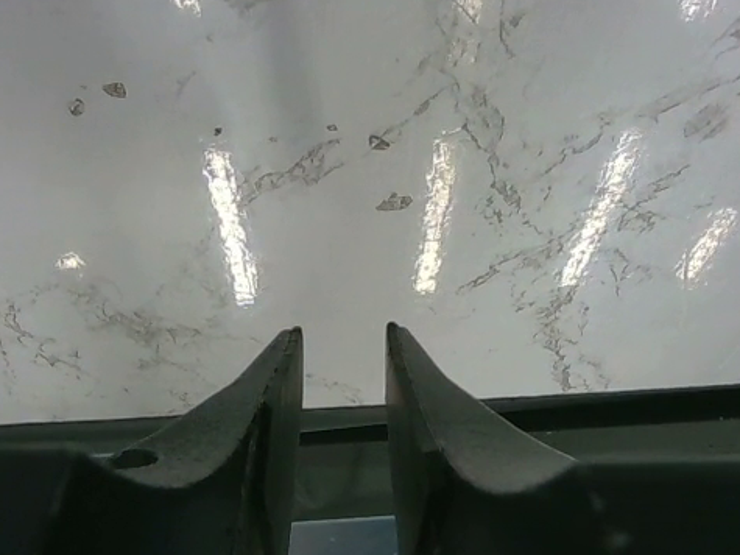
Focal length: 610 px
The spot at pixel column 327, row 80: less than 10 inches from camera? Yes
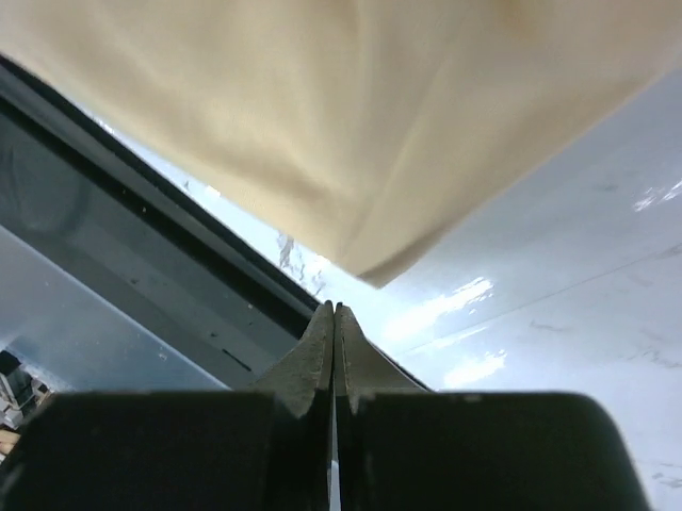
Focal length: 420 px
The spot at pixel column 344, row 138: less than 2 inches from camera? No
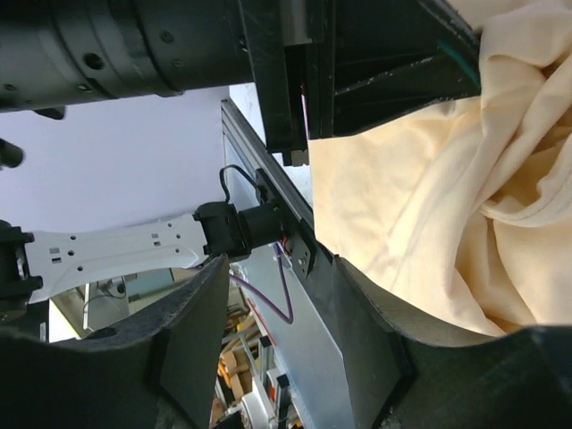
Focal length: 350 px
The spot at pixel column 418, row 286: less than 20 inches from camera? Yes
